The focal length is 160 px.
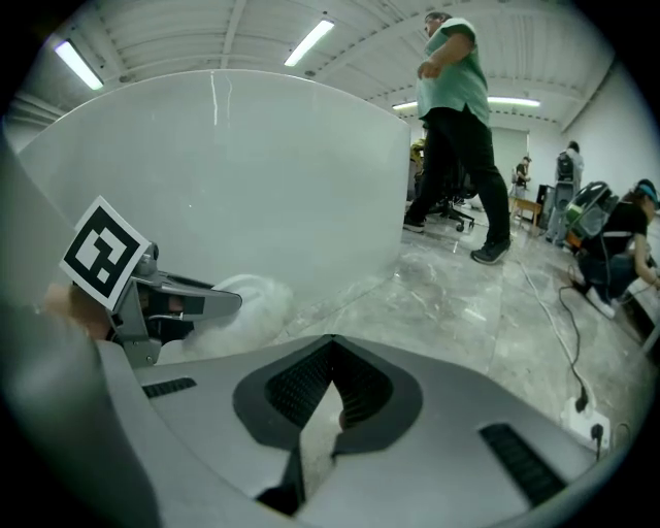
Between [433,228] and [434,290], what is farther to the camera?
[433,228]

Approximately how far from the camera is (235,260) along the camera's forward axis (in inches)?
10.75

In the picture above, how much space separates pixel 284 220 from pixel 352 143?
9.94 inches

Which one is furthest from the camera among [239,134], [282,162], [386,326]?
[386,326]

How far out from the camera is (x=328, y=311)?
422 mm

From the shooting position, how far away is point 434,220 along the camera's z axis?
4.603 feet

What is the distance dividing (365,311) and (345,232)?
22.8 centimetres

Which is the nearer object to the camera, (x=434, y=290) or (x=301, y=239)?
(x=301, y=239)

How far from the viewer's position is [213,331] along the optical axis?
146 mm

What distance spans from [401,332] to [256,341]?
328mm

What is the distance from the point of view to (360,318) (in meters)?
0.399

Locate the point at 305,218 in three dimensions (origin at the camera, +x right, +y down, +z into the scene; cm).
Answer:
(-5.7, -9.3, 33.2)

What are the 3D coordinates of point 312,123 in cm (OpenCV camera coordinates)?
(-3.8, -28.1, 25.6)

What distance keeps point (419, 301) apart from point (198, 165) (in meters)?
0.611

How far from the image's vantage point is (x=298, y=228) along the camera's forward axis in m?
0.332

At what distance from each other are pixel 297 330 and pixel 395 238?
0.492 m

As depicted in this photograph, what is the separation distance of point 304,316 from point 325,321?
60 mm

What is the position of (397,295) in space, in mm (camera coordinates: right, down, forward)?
(211, 112, 470)

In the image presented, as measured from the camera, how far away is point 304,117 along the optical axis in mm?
241

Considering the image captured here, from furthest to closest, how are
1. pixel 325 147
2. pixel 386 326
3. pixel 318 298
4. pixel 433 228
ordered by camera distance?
pixel 433 228, pixel 318 298, pixel 386 326, pixel 325 147

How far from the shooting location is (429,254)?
0.721 metres

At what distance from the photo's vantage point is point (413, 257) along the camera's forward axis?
698 millimetres

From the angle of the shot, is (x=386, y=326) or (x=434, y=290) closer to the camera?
(x=386, y=326)
